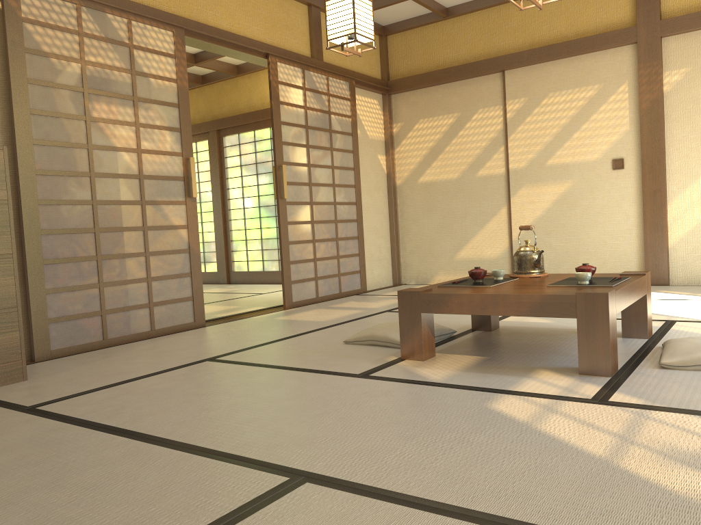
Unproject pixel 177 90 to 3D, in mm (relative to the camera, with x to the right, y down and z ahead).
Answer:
(-1285, -1280, 4512)

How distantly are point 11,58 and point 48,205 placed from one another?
2.84ft

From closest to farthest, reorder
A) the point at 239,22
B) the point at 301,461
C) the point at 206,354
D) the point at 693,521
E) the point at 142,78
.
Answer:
the point at 693,521 < the point at 301,461 < the point at 206,354 < the point at 142,78 < the point at 239,22

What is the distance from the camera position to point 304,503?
1496 mm

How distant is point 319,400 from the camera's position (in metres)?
2.41

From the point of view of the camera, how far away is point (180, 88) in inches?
178

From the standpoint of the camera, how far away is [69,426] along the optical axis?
2.25 meters

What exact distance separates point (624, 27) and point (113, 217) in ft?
15.6

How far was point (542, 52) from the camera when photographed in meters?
5.97

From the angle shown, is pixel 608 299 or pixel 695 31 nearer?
pixel 608 299

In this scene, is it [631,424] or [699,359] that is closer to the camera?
[631,424]

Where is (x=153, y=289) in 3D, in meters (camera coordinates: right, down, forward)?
(-1.40, 0.19, 4.31)

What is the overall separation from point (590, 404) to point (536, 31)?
4.92 meters

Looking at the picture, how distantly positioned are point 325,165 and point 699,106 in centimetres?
338

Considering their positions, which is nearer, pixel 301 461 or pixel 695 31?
pixel 301 461

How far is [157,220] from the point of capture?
4350mm

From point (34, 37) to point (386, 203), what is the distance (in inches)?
165

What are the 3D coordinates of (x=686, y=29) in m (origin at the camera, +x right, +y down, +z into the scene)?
(2.91, -2.02, 5.25)

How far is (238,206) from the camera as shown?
8.65 metres

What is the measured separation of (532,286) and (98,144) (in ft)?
9.46

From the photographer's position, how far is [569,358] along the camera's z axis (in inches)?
113

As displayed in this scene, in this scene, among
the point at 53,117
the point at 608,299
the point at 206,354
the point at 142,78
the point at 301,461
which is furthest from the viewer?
the point at 142,78

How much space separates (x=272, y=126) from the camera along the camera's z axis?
537cm
